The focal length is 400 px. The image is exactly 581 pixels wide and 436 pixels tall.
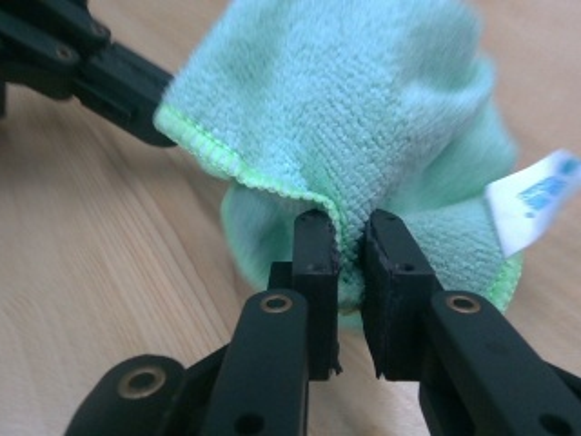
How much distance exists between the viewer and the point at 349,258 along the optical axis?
0.323ft

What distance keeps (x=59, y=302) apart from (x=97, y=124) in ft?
0.356

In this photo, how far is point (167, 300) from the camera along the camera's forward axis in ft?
0.473

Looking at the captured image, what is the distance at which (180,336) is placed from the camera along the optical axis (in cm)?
13.5

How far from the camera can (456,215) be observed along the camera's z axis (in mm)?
109

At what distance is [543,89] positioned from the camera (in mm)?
186

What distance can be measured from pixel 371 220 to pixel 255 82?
0.051 m

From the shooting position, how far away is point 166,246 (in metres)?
0.160

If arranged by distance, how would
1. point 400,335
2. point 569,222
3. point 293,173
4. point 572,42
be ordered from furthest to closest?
1. point 572,42
2. point 569,222
3. point 293,173
4. point 400,335

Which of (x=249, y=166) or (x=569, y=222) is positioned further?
(x=569, y=222)

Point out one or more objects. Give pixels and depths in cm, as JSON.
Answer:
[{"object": "cloth", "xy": [336, 100], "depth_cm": 10.1}, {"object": "white label", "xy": [540, 195], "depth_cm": 10.3}]

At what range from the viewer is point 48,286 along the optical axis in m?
0.156

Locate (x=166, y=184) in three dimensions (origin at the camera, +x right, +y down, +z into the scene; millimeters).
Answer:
(-56, -15, 182)

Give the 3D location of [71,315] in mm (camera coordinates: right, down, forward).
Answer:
(-79, 35, 146)

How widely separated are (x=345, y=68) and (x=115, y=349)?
0.116 m

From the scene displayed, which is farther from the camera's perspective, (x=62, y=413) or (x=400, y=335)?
(x=62, y=413)

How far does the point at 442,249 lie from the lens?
0.100 metres

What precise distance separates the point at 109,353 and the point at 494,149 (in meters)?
0.141
